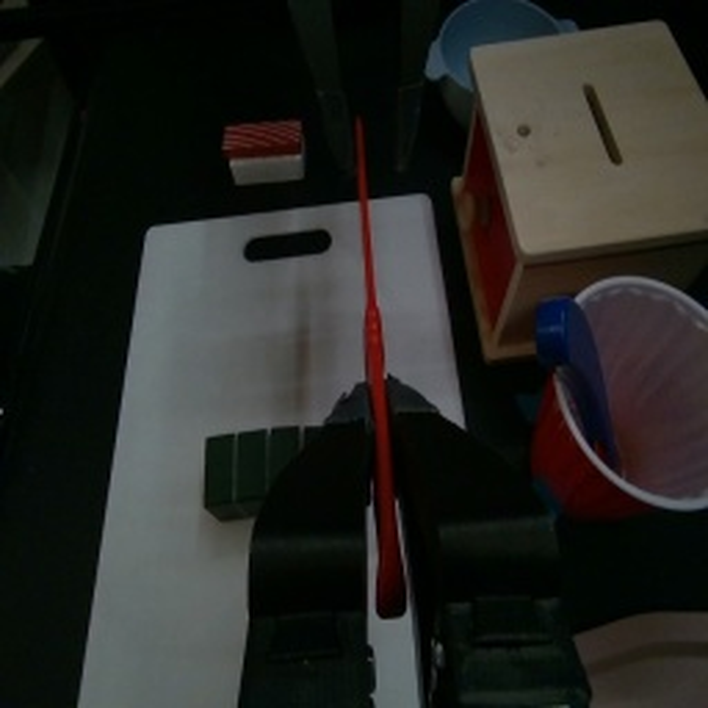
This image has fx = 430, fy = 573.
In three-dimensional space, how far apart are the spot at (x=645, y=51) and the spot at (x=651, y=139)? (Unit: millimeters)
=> Roughly 70 millimeters in a straight line.
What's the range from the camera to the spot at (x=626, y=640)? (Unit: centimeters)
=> Roughly 27.6 centimeters.
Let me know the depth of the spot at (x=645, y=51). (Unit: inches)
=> 12.5 inches, roughly.
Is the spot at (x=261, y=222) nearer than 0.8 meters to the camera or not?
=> Yes.
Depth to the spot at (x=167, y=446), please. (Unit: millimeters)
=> Depth: 336 millimeters.
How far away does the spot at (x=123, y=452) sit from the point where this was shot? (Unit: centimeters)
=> The depth is 33.6 centimeters.
